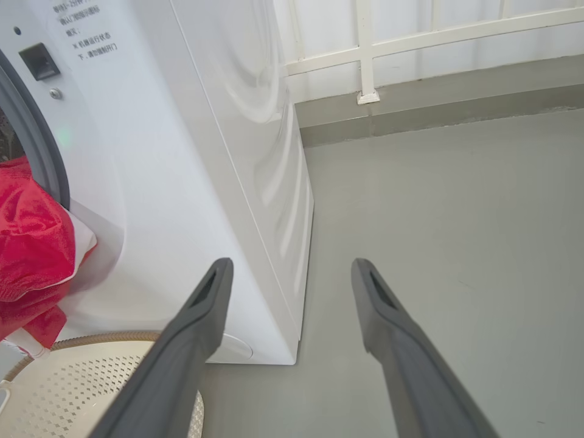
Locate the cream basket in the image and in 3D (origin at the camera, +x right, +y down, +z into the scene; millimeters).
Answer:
[69,390], at (-383, 294, 471)

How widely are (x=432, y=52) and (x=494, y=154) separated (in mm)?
545

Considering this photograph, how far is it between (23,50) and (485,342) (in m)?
0.633

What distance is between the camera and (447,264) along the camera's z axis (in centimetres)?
57.1

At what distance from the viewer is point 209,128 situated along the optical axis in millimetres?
265

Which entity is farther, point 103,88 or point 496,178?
point 496,178

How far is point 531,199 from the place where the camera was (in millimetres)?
647

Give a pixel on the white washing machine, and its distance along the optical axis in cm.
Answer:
(185,152), 23.7 cm

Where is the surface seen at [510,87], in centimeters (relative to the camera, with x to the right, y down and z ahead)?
(66.2, -39.8, 94.2)

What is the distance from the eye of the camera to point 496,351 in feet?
1.432

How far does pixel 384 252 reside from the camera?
24.42 inches

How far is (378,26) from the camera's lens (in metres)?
1.041

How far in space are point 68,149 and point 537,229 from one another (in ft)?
2.481

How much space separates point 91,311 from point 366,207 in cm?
60.8

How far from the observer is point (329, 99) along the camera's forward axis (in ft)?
4.017

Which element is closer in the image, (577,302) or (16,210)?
(16,210)

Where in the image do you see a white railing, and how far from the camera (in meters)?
(441, 36), 1.012 meters

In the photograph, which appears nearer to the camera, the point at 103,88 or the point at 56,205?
the point at 103,88

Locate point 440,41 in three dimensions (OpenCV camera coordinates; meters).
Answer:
(0.481, -0.576, 1.021)

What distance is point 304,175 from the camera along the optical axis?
2.351 ft
